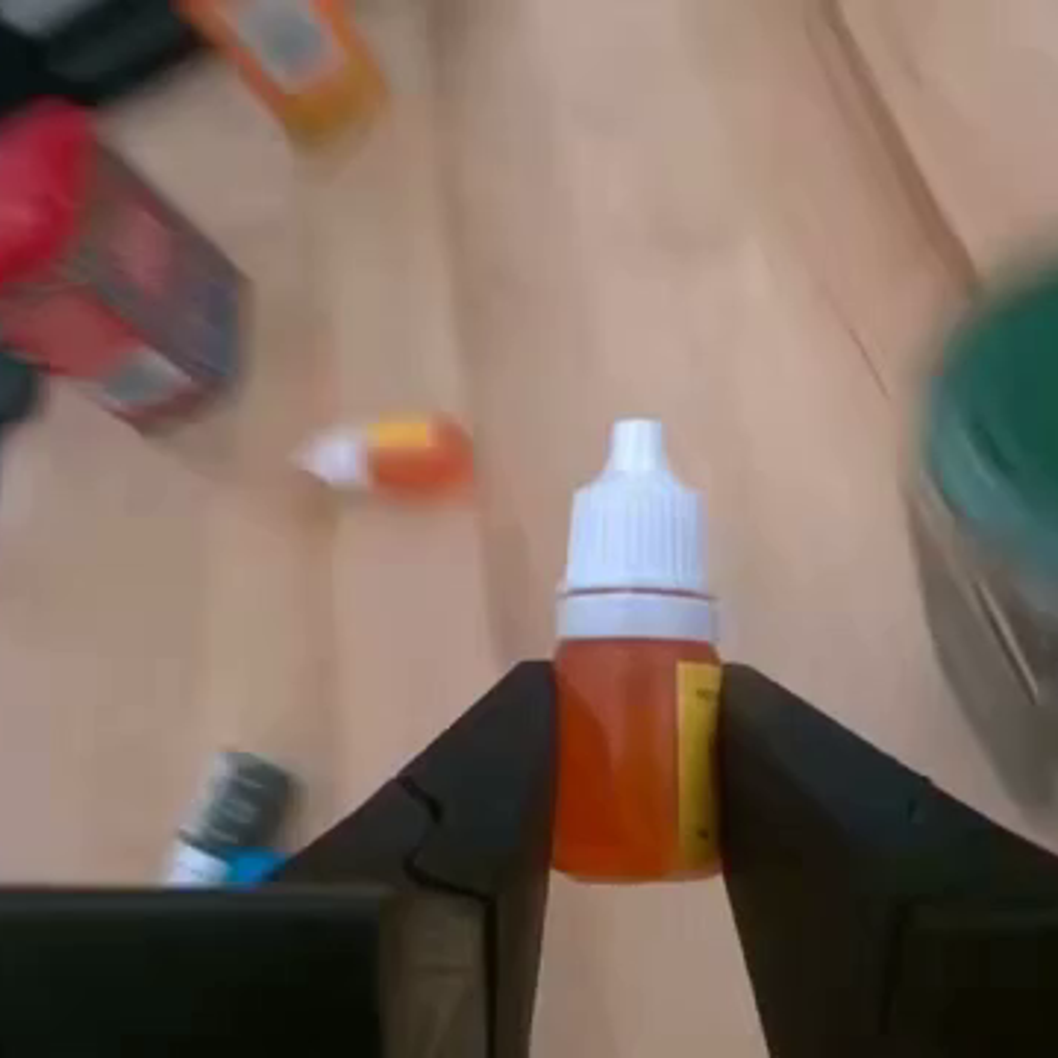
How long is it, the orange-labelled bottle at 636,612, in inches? ~2.0 in.
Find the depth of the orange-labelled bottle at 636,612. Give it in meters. ~0.097 m.
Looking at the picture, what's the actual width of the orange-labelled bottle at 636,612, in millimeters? ~16 mm.
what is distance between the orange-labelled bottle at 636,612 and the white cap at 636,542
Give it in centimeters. ~0.8 cm.
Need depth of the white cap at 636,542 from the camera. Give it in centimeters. ~10.1 cm.
